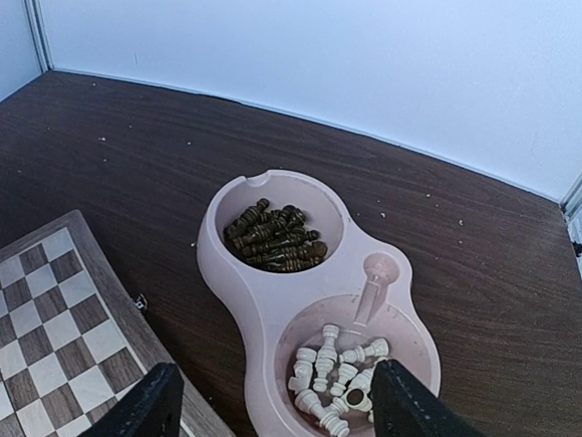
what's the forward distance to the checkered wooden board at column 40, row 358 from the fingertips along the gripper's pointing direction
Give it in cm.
8.4
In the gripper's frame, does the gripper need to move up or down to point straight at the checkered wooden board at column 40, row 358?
down
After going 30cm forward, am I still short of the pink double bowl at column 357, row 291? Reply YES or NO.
NO
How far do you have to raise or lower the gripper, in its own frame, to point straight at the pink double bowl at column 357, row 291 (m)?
0.088 down
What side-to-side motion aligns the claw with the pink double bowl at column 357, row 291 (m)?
0.068 right
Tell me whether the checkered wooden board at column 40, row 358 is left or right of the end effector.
left
